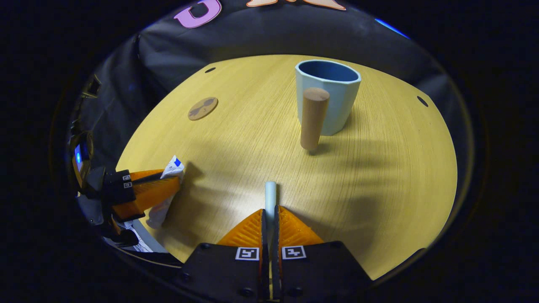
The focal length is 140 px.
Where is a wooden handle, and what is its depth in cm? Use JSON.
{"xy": [313, 118], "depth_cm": 11.0}
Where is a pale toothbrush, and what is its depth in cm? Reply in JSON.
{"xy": [270, 194], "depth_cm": 14.7}
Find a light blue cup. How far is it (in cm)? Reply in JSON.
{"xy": [333, 94], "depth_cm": 11.5}
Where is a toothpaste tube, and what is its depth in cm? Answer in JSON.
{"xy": [172, 168], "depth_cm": 15.9}
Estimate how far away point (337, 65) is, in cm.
12.7
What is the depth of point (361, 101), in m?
0.209
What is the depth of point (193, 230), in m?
0.149
